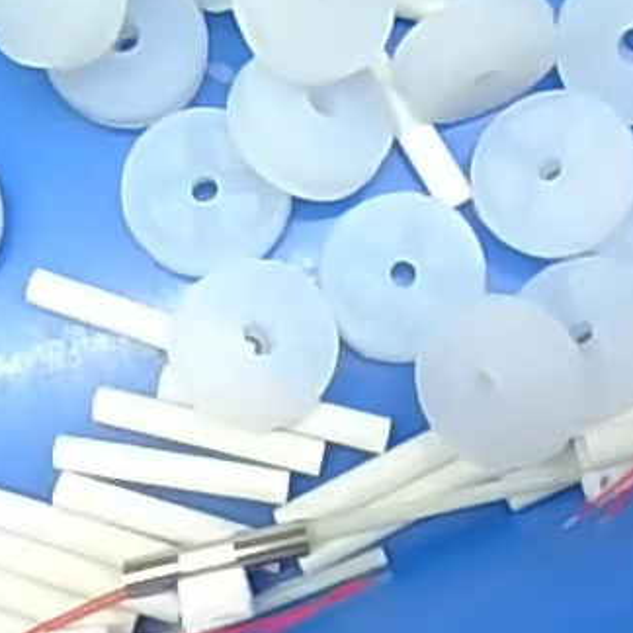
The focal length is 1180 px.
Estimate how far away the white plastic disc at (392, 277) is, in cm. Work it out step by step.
Endpoints: (402, 191), (402, 363)
Physical size ≈ 2.2 cm
Size in the image = 363 - 191 = 172 px
Depth = focal length × physical size / size in the image = 1180 × 2.2 / 172 = 15.1 cm
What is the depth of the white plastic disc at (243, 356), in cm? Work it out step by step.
Endpoints: (252, 259), (253, 431)
Physical size ≈ 2.2 cm
Size in the image = √((253 - 252)² + (431 - 259)²) = 172 px
Depth = focal length × physical size / size in the image = 1180 × 2.2 / 172 = 15.1 cm
